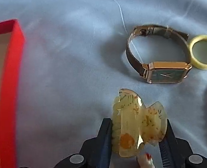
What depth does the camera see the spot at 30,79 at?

156 mm

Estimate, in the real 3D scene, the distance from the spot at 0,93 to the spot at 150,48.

131 mm

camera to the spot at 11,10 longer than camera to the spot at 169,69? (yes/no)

yes

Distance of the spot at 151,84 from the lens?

150 mm

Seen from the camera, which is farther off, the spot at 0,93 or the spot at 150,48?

the spot at 150,48

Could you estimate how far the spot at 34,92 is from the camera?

150 mm

